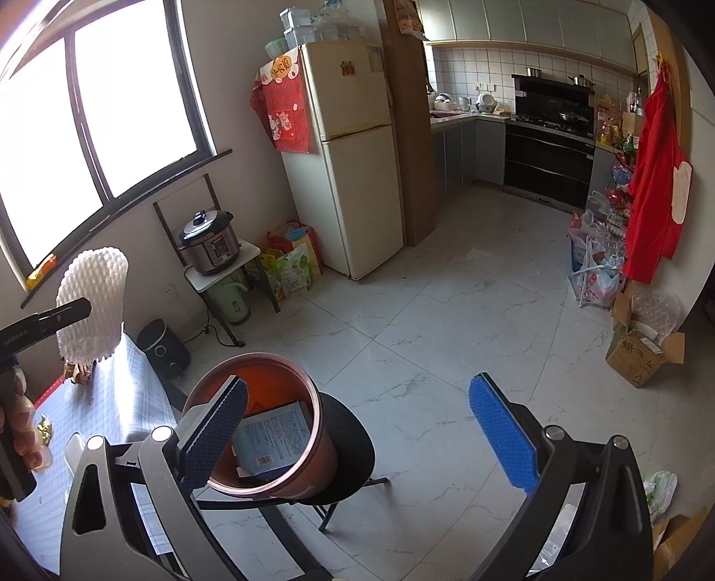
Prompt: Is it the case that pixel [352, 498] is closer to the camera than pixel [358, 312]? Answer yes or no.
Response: Yes.

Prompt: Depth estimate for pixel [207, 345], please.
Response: 1.49 meters, roughly.

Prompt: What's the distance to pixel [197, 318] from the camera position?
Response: Somewhere near 1.60 meters.

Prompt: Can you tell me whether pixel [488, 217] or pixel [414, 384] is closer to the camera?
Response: Pixel [414, 384] is closest.

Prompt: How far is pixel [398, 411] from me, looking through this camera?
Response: 1.06 meters or so.

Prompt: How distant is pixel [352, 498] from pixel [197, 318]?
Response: 1.43 meters or so.

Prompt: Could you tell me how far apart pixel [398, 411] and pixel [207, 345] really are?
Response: Close to 1.18 meters.

